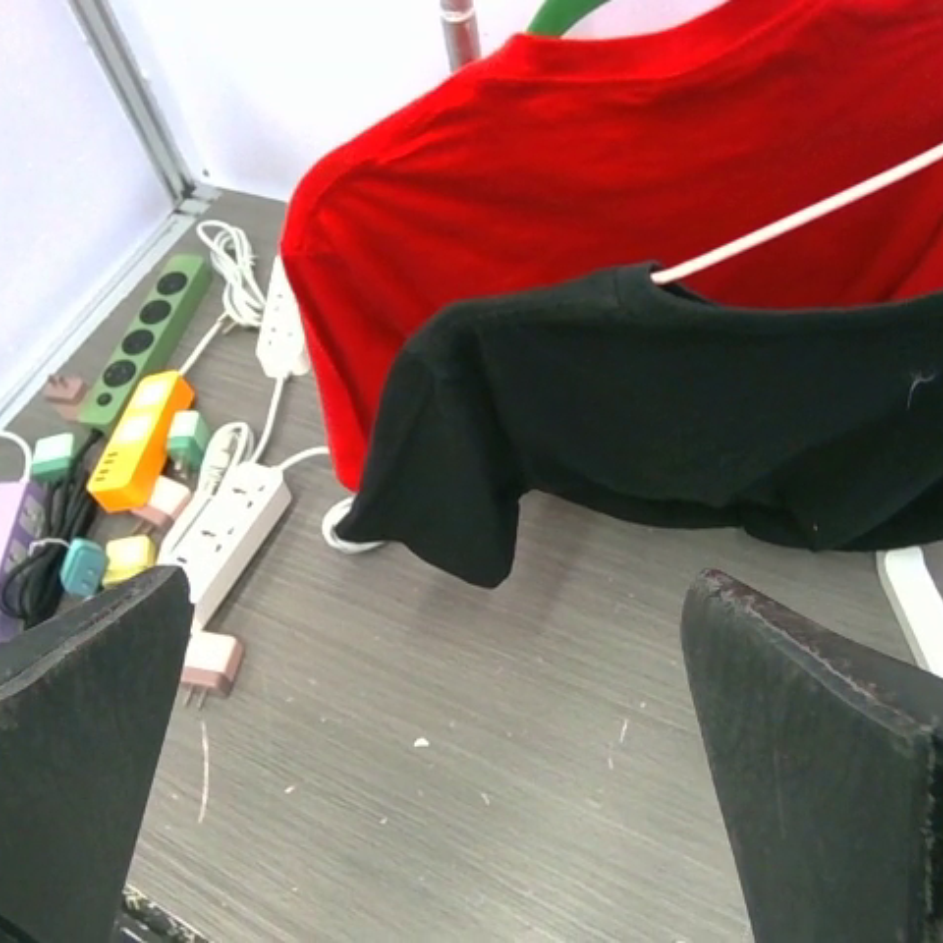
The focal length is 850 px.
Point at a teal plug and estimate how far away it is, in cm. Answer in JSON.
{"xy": [85, 558], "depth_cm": 75.9}
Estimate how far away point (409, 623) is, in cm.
71.1
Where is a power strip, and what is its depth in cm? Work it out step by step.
Location: (217, 549)
Edge pixels: (195, 521), (250, 559)
Span in pixels = √((250 - 195)² + (559 - 521)²) = 67 px
Physical span ≈ 5.9 cm
Depth = focal length · physical span / span in pixels = 850 · 5.9 / 67 = 74.9 cm
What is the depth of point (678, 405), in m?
0.41
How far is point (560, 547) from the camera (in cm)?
72.5
